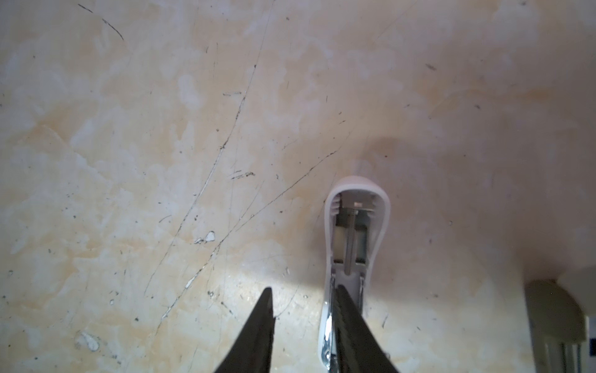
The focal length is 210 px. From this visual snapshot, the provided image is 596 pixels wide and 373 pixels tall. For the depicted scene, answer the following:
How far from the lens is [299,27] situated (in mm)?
134

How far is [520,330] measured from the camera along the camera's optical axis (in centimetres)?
11.7

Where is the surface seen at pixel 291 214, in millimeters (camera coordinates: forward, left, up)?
(134, 7, -19)

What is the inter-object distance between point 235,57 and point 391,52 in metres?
0.10

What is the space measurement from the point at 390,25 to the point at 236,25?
99 mm

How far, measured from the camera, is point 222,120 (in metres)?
0.14

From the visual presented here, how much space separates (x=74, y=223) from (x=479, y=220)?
0.895ft

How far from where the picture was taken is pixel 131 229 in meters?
0.15

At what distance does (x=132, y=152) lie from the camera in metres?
0.15

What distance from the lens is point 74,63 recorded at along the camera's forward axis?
0.15 m

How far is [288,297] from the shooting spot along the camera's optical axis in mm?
133

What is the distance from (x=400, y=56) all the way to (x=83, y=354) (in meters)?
0.29

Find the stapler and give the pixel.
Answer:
(353,238)

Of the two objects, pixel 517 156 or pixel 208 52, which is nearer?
pixel 517 156

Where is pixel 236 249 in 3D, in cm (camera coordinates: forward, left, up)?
(13.8, 4.4, -4.2)

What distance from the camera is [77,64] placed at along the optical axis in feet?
0.51

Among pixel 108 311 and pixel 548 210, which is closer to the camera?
pixel 548 210
